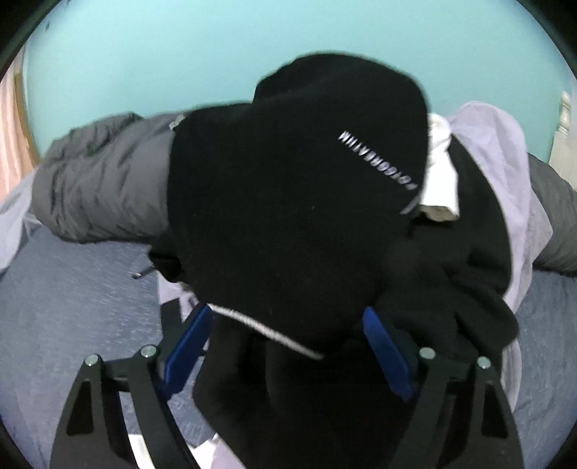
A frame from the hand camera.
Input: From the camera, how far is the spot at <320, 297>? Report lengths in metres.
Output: 0.118m
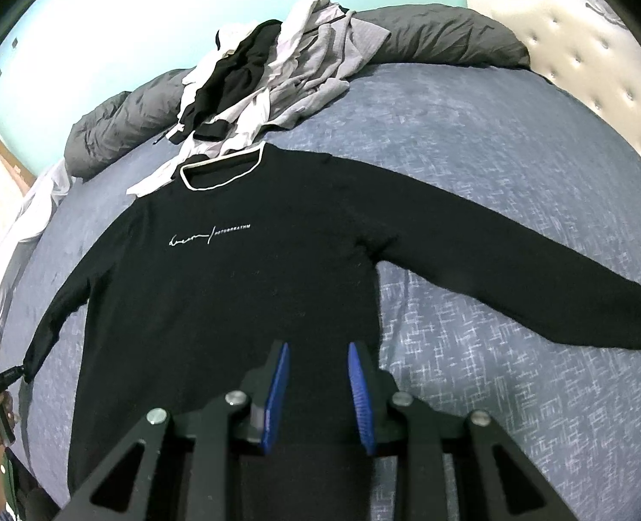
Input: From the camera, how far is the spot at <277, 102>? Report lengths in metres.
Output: 0.490m
